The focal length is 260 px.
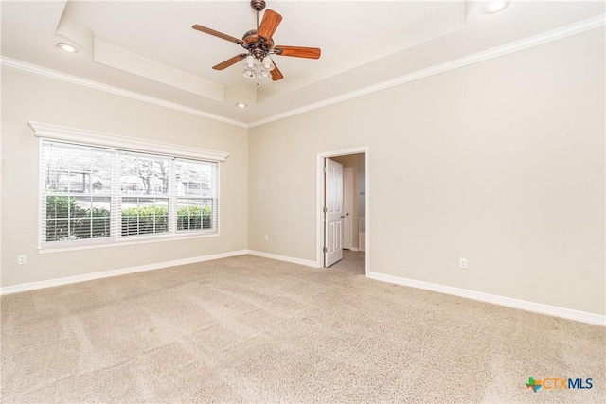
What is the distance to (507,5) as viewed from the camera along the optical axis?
7.64 ft

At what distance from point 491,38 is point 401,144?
4.73ft

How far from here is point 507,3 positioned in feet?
7.55

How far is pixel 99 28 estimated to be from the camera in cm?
301

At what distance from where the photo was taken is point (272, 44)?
2541 millimetres

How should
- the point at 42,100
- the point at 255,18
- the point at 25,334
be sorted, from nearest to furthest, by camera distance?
the point at 25,334, the point at 255,18, the point at 42,100

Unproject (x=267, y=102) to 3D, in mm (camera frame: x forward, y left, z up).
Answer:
(4590, 629, 1760)

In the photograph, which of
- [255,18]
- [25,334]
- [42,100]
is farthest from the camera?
[42,100]

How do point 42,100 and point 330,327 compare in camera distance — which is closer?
point 330,327

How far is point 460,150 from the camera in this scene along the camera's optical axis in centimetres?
321

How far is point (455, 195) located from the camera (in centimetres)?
325

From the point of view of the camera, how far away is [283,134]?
520 centimetres

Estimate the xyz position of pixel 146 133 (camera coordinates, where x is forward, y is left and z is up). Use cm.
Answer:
(438, 265, 115)

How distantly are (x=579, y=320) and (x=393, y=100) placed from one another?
3.21m

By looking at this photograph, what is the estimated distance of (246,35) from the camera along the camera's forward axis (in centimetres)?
242

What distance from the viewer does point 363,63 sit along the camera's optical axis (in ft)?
10.9

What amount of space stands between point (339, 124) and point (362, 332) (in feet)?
10.5

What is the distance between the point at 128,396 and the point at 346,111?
13.8ft

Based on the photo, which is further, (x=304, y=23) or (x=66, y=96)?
(x=66, y=96)

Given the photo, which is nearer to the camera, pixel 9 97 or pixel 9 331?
pixel 9 331

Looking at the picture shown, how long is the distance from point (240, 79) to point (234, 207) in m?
2.59

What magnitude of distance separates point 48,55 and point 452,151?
16.8 feet

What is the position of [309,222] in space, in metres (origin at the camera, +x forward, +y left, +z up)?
(4.80, -0.11, -0.39)
